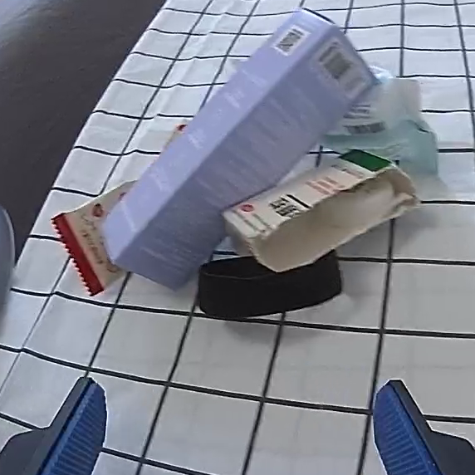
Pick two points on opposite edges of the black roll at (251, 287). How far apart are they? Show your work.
Actual size ≈ 6.4 cm
Endpoints: (197, 290), (342, 283)
Apparent size = √((342 - 197)² + (290 - 283)²) = 145 px
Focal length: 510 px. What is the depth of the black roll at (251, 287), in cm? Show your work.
Depth = focal length · actual size / apparent size = 510 · 6.4 / 145 = 22.5 cm
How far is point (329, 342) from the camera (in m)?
0.225
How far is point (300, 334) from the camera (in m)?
0.231
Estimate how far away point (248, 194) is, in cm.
24.3
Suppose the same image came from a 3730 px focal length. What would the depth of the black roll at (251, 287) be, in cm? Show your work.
Depth = focal length · actual size / apparent size = 3730 · 6.4 / 145 = 164.6 cm
